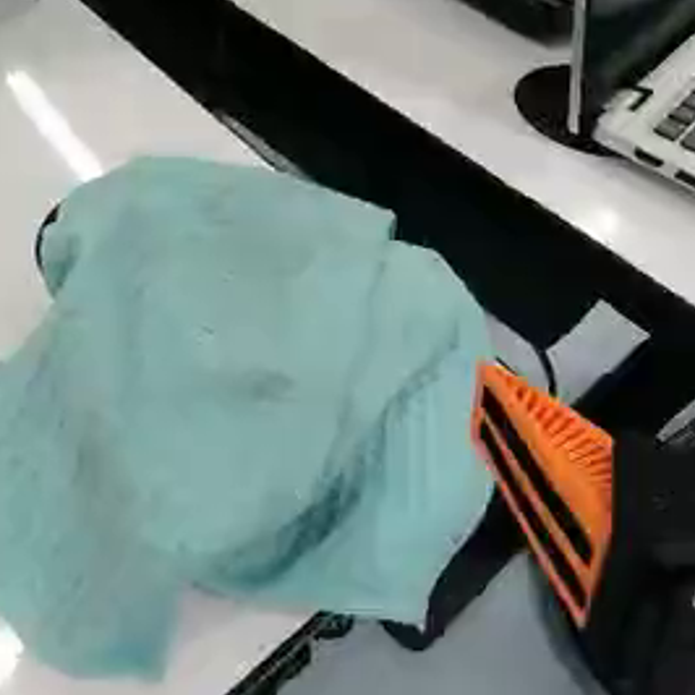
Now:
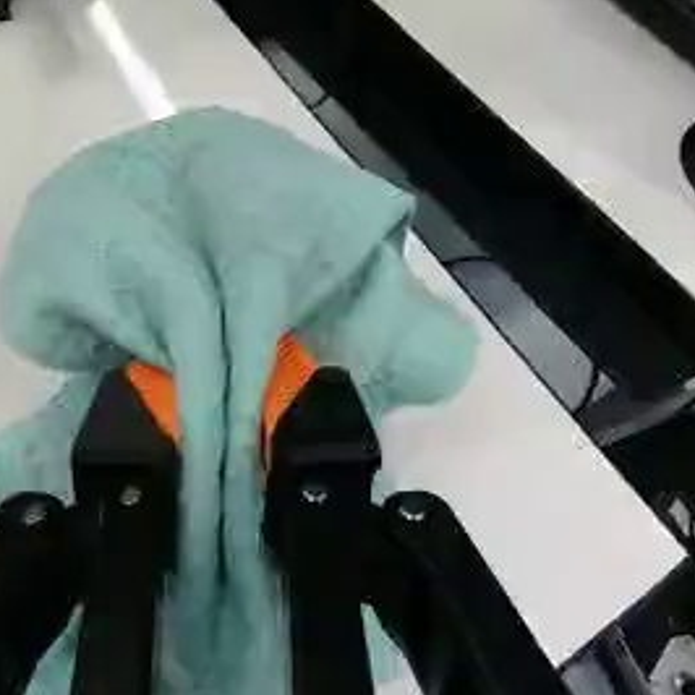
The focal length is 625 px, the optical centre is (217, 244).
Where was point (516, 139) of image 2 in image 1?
[370, 99]
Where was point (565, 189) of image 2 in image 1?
[415, 132]
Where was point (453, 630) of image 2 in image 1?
on the gripper
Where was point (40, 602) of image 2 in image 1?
on the gripper
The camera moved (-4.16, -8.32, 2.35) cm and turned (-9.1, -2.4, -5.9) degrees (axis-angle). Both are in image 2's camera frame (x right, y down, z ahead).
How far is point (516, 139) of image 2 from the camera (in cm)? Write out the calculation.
Match in image 1: (370, 99)
Lens distortion: small
Corrected for the turn = (370, 99) rotated by (9.1, 2.4, 5.9) degrees = (427, 6)
Parallax in y = 6 − 139 = -133 px
Pixels from centre = 6 − 244 = -238 px
Depth = (focal length × move down − pixels from centre × move ahead) ÷ parallax = (625 × (-8.32) − (-238) × 2.35) ÷ (-133) = (-5200 − (-559.3)) ÷ (-133) = -4640.7 ÷ (-133) = 34.9 cm
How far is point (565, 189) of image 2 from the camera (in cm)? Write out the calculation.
Match in image 1: (415, 132)
Lens distortion: small
Corrected for the turn = (415, 132) rotated by (9.1, 2.4, 5.9) degrees = (469, 47)
Parallax in y = 47 − 189 = -142 px
Pixels from centre = 47 − 244 = -197 px
Depth = (focal length × move down − pixels from centre × move ahead) ÷ parallax = (625 × (-8.32) − (-197) × 2.35) ÷ (-142) = (-5200 − (-462.95)) ÷ (-142) = -4737.05 ÷ (-142) = 33.4 cm
